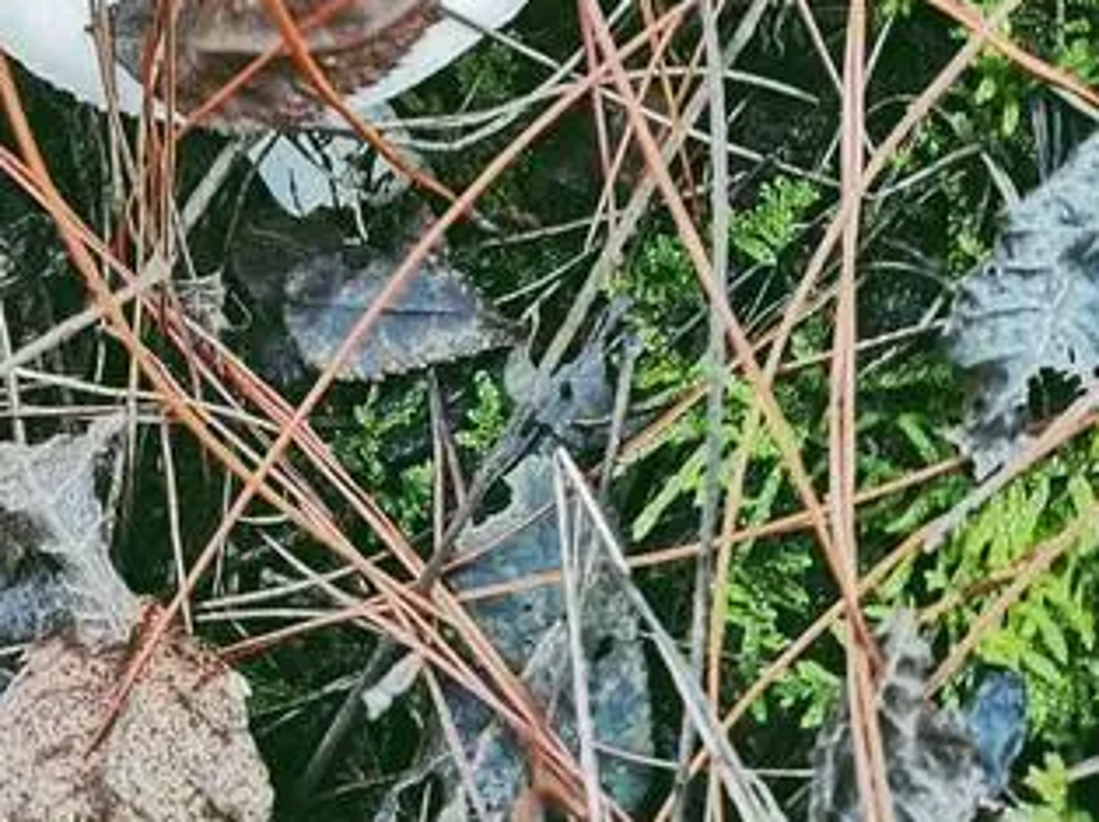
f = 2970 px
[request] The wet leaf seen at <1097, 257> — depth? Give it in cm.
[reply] 35.2 cm.
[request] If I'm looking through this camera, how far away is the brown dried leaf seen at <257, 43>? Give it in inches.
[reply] 14.6 in.
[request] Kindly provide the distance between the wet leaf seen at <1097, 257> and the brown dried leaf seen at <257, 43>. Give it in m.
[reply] 0.105 m.
